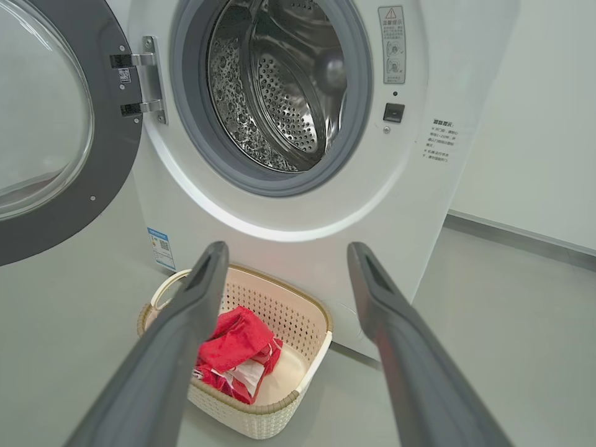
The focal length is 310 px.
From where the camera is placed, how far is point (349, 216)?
0.465 meters

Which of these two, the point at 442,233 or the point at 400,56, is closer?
the point at 400,56

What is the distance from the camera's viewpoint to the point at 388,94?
0.382 m

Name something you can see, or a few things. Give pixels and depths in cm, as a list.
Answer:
- red clothes [239, 347]: 42.0 cm
- washing machine [407, 204]: 40.8 cm
- cream basket [251, 415]: 38.7 cm

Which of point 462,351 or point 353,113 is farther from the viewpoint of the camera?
point 462,351

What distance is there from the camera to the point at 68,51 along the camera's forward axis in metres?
0.398

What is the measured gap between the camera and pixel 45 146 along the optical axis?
0.407 meters

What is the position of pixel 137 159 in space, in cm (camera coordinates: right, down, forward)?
(-32.0, -12.8, 59.1)

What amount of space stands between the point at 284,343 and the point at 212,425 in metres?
0.195

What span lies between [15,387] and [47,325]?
5.62 inches

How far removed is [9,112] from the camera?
36.8 centimetres

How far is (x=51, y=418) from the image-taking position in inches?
17.09

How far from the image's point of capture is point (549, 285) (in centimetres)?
83.6

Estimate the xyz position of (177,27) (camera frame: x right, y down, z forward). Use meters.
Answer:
(-0.174, -0.282, 0.441)

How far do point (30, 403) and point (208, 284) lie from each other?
628mm

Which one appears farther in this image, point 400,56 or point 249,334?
point 249,334

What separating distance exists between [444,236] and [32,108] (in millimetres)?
1052

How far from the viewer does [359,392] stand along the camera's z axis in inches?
21.28
